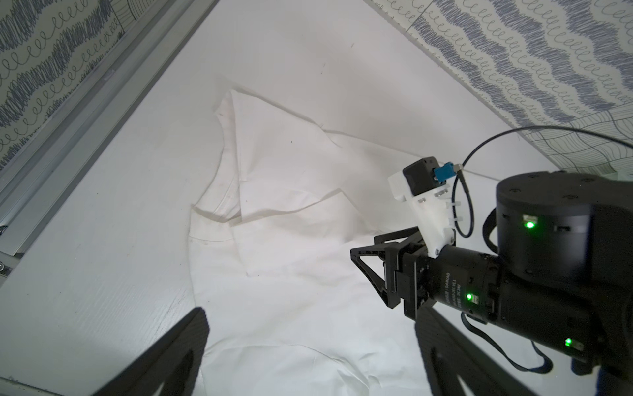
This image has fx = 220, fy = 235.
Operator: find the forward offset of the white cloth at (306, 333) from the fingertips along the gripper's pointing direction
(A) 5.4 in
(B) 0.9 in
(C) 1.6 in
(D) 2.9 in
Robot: (A)
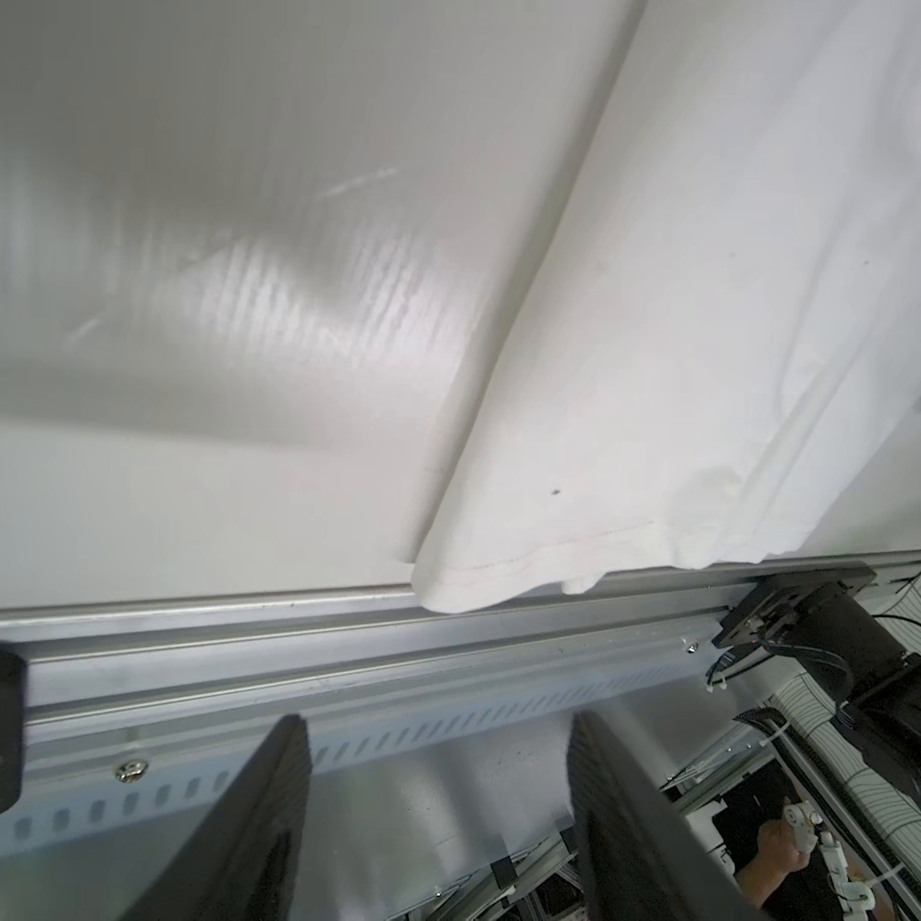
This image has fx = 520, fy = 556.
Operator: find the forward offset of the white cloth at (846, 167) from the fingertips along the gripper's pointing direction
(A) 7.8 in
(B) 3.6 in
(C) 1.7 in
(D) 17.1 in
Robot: (B)
